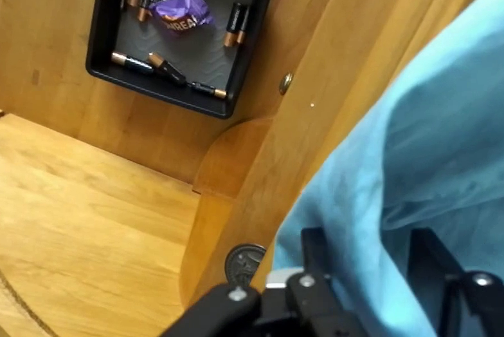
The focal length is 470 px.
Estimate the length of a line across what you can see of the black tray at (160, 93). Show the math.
True size ~ 17.8 cm
Edges: (95, 0), (255, 47)
Size in pixels = sqrt((255 - 95)**2 + (47 - 0)**2) = 167 px
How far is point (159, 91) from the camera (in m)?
0.565
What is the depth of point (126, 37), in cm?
56.2
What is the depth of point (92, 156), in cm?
60.0
